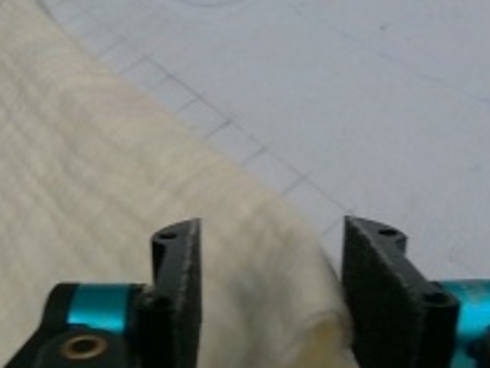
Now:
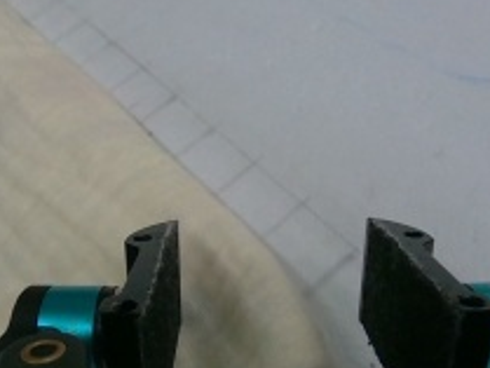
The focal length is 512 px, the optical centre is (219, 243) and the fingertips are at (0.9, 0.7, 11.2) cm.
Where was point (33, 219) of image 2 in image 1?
[106, 219]
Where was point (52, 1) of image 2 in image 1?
[117, 41]
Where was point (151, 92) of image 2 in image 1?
[208, 117]
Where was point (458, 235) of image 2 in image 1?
out of view
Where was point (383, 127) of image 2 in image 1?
[422, 146]
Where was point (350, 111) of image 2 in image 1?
[391, 132]
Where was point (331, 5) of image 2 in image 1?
[371, 43]
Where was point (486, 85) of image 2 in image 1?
out of view
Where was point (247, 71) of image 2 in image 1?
[295, 99]
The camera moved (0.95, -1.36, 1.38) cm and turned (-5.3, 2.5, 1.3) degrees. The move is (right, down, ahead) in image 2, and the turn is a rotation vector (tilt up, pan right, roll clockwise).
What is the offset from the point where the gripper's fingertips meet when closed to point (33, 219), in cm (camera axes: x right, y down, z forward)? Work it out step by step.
Match in image 1: (106, 219)
Lens distortion: small
With the camera's turn undone = (106, 219) rotated by (5.3, -2.5, -1.3) degrees = (80, 174)
Shift in x = 80 - 33 = 47 px
Pixels from centre = 80 - 219 = -139 px
Depth = (focal length * move right - pixels from centre * move ahead) / shift = (512 * 0.95 - (-139) * 1.38) / 47 = (486.4 - (-191.82)) / 47 = 678.22 / 47 = 14.4 cm
Right of the camera = (x - centre x) * depth / focal length = (33 - 219) * 14.4 / 512 = -5.2 cm
Down from the camera = (y - centre y) * depth / focal length = (219 - 243) * 14.4 / 512 = -0.7 cm
Offset = (right, down, depth) - fingertips = (-5.2, -0.7, 14.4) - (0.9, 0.7, 11.2) = (-6.1, -1.4, 3.2) cm
Would closing now pinch that exact spot? no
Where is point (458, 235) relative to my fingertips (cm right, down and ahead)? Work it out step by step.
Match in image 1: out of view, so can't triangulate
Depth: about 12.5 cm
Right of the camera = (x - centre x) * depth / focal length = (458 - 219) * 12.5 / 512 = 5.8 cm
Down from the camera = (y - centre y) * depth / focal length = (235 - 243) * 12.5 / 512 = -0.2 cm
Offset = (right, down, depth) - fingertips = (5.8, -0.2, 12.5) - (0.9, 0.7, 11.2) = (4.9, -0.9, 1.3) cm
Would closing now pinch that exact spot? maybe
